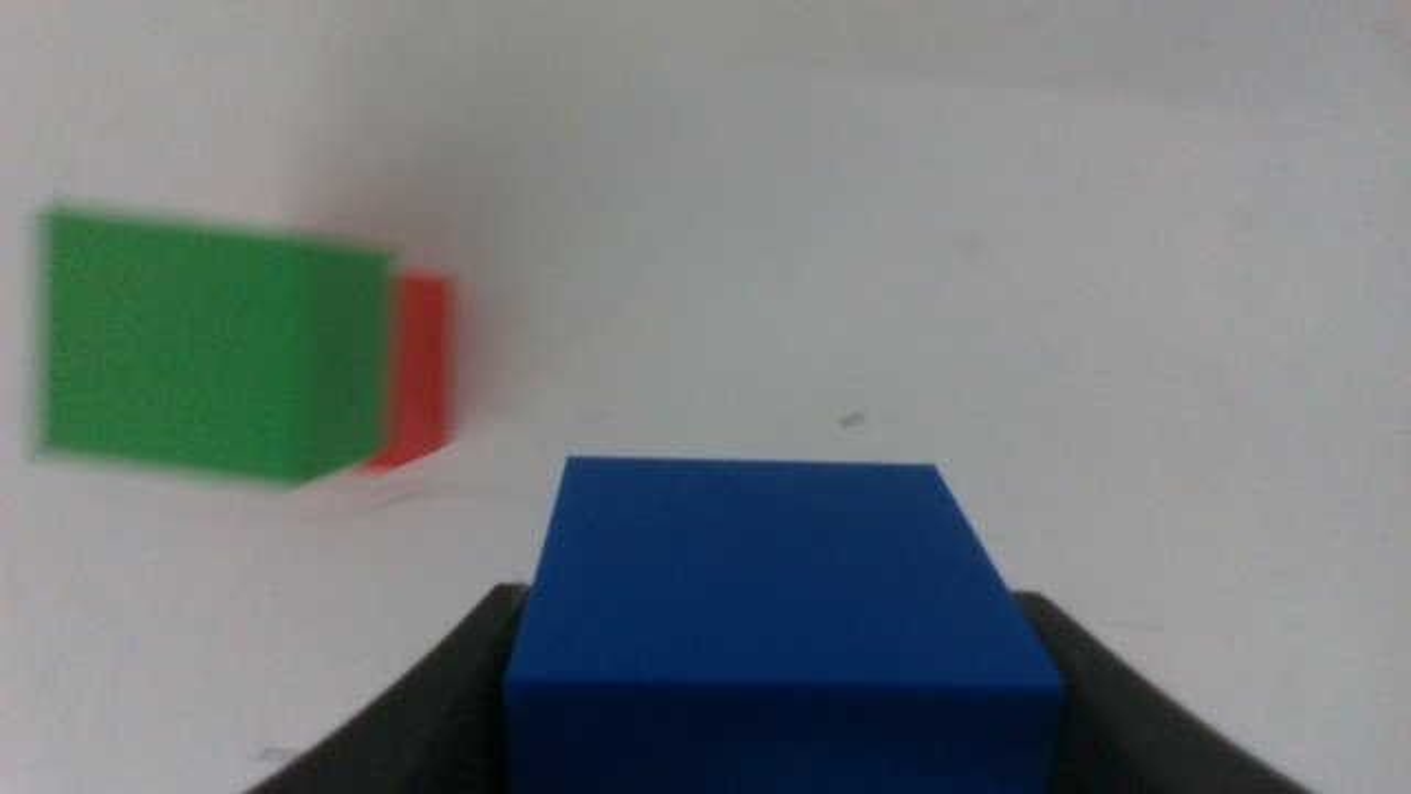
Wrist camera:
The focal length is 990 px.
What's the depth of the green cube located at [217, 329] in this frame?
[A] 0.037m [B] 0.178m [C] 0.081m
[B] 0.178m
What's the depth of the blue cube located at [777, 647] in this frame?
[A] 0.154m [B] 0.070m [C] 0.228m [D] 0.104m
[D] 0.104m
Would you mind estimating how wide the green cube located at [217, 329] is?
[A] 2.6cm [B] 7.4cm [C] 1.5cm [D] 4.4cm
[D] 4.4cm
